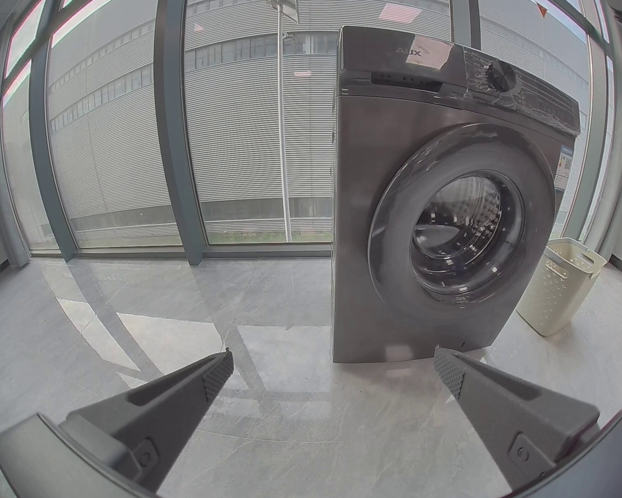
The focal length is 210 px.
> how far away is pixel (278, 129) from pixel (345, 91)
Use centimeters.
Somewhere around 80.5 cm.
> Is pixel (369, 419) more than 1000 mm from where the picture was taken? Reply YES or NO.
NO
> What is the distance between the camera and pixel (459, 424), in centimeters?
I'd say 40.3 cm.
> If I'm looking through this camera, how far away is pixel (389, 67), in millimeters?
246 mm.
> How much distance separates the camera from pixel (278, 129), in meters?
It's roughly 0.974 m from the lens.
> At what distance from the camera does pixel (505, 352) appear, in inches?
Roughly 22.0 in from the viewpoint.
